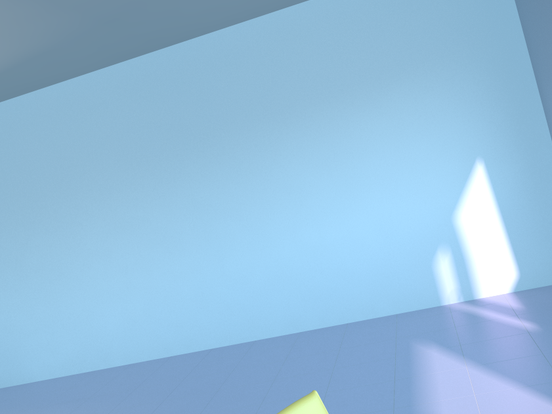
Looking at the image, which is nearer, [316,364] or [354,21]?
[316,364]

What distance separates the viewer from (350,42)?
446cm

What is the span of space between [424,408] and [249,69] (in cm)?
296

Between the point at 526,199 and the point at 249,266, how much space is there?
2.14 m

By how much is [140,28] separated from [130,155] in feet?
3.70

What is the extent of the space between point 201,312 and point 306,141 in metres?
1.65

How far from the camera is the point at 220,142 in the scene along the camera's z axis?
4.70m

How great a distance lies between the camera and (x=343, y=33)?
4.48 metres

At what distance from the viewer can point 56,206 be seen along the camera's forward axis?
507cm

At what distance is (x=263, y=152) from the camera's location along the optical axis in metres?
4.61

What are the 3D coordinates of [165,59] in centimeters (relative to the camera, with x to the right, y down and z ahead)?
(-91, -121, 483)

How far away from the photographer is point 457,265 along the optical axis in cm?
423

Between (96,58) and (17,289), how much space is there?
2.21 m

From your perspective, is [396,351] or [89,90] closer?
[396,351]

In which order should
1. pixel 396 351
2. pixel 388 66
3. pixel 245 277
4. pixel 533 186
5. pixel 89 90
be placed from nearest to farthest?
pixel 396 351 < pixel 533 186 < pixel 388 66 < pixel 245 277 < pixel 89 90

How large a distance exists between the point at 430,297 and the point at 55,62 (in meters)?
3.32

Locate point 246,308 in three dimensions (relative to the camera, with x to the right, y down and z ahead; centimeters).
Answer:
(-24, 83, 471)

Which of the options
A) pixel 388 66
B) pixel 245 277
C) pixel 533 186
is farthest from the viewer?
pixel 245 277

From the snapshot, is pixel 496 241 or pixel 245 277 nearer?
pixel 496 241

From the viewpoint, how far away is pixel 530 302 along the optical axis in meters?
3.83

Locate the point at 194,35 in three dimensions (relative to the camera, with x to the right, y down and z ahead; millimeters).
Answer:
(-648, -1371, 4691)

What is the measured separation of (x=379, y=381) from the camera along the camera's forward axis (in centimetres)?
319

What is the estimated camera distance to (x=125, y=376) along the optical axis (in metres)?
4.71
